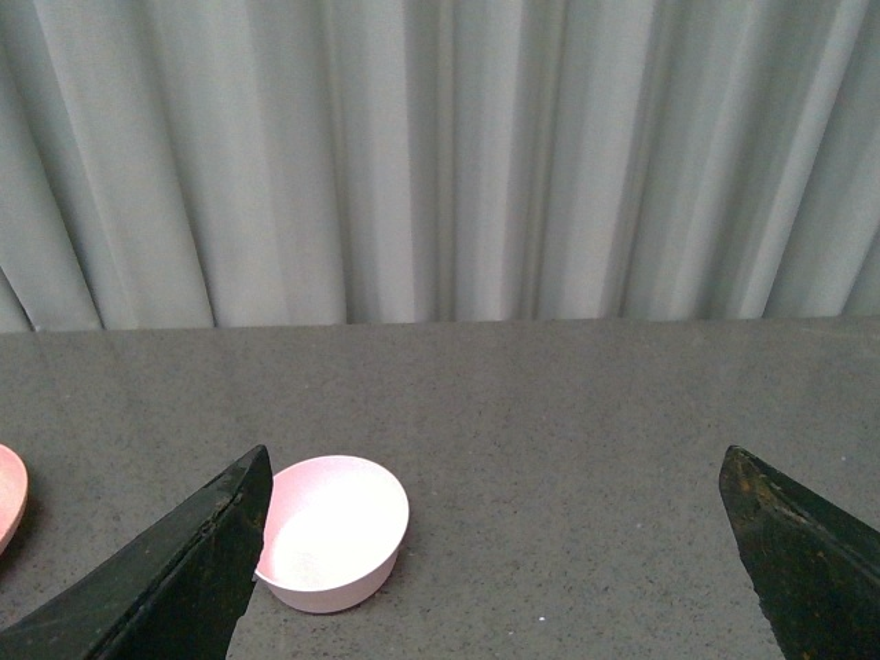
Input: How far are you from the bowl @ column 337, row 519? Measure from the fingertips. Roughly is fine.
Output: 0.38 meters
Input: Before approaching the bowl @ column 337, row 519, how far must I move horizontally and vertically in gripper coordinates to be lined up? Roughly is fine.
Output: 0.09 meters to the left and 0.28 meters down
